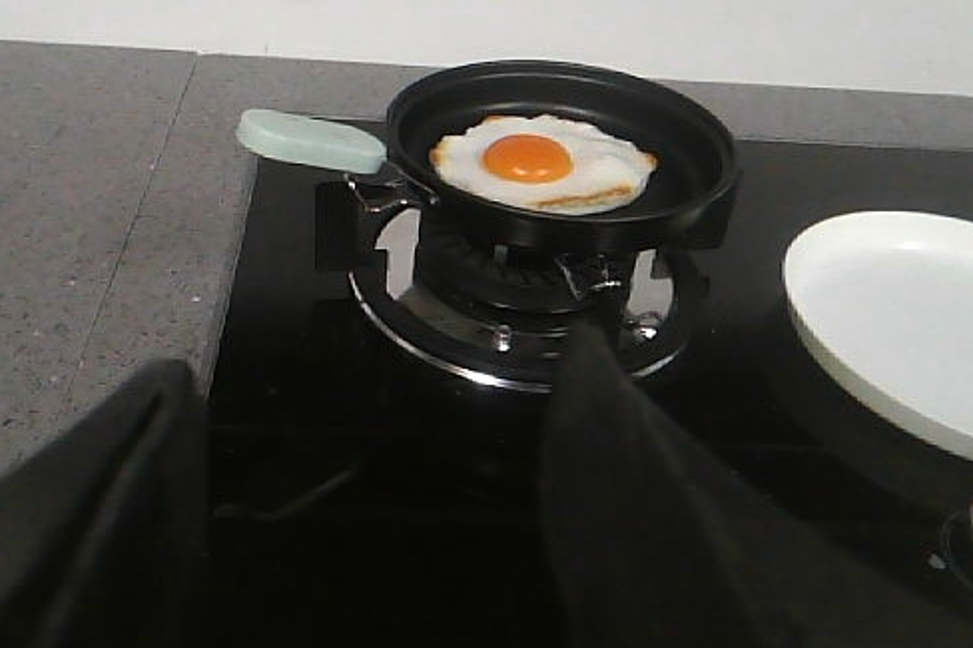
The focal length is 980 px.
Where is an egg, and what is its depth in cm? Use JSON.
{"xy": [555, 164], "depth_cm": 45.4}
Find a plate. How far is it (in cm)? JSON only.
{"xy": [908, 302], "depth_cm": 50.7}
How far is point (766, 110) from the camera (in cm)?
70.9
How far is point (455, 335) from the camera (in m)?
0.451
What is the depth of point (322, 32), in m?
0.720
